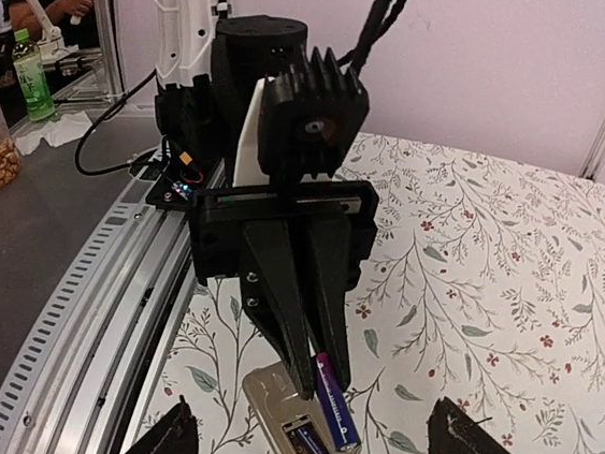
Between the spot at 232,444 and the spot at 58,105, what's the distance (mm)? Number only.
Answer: 855
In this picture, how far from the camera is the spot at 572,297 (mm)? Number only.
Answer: 367
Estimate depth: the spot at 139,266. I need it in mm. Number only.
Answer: 377
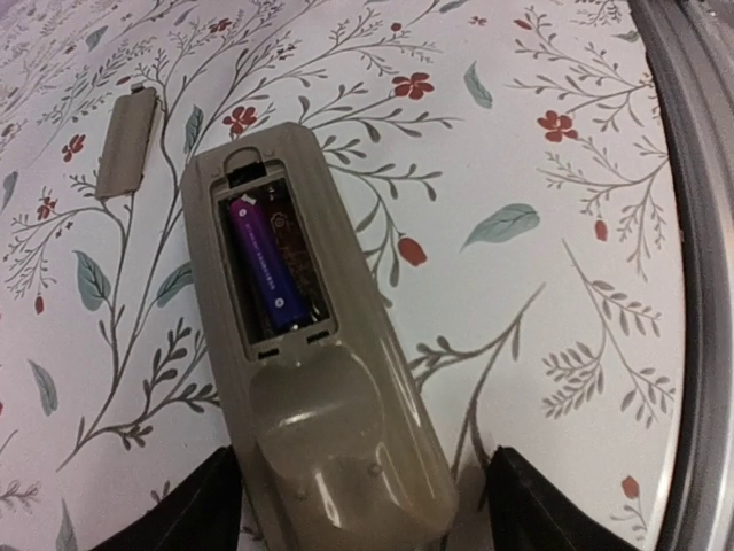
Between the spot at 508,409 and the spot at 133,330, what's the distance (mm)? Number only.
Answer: 122
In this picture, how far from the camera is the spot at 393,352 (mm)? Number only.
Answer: 92
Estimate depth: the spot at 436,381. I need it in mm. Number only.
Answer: 106
